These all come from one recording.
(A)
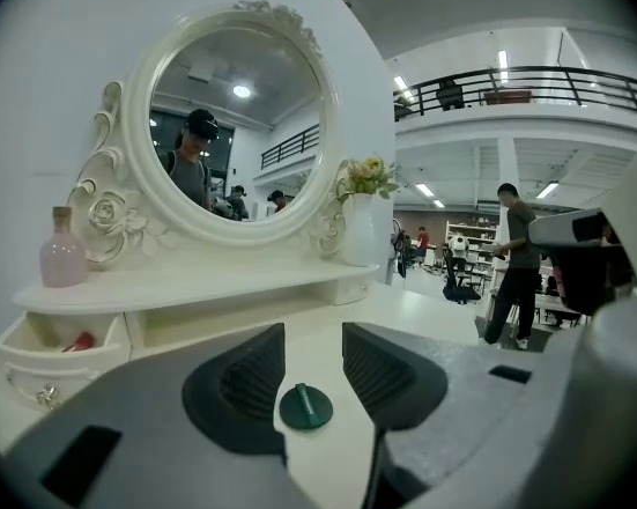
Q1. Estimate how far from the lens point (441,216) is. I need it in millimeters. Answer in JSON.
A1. {"estimate_mm": 4765}

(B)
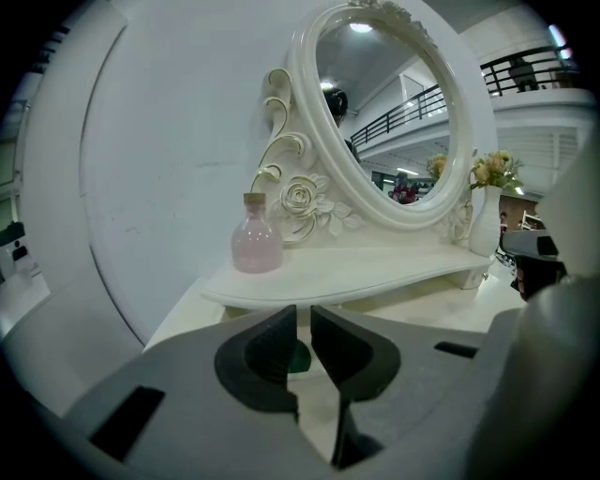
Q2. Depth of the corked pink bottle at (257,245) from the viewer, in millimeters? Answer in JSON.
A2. {"estimate_mm": 179}

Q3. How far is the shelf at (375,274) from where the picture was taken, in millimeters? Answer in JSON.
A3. {"estimate_mm": 190}

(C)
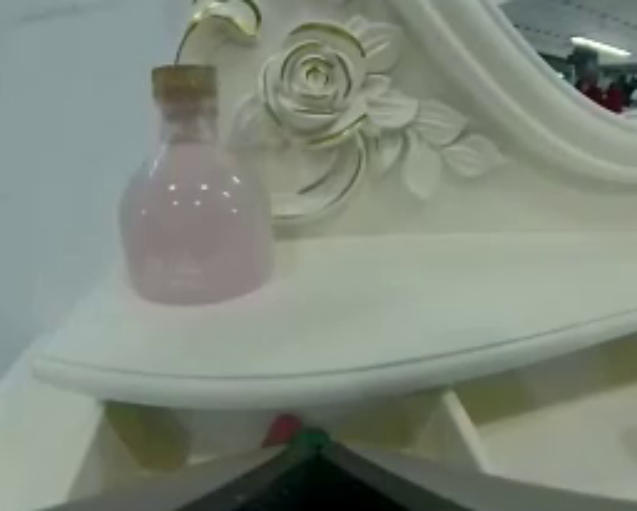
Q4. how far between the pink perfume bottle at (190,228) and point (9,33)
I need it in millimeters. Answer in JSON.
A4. {"estimate_mm": 227}

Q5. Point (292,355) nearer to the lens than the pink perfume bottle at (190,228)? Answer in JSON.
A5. {"estimate": true}

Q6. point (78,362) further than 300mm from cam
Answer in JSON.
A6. {"estimate": false}

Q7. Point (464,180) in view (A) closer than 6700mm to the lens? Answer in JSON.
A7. {"estimate": true}

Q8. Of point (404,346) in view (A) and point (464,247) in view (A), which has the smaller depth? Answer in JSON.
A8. {"estimate": "point (404,346) in view (A)"}

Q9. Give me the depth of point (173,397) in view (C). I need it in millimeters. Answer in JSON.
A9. {"estimate_mm": 116}

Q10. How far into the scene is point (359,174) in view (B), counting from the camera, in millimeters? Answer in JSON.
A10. {"estimate_mm": 222}

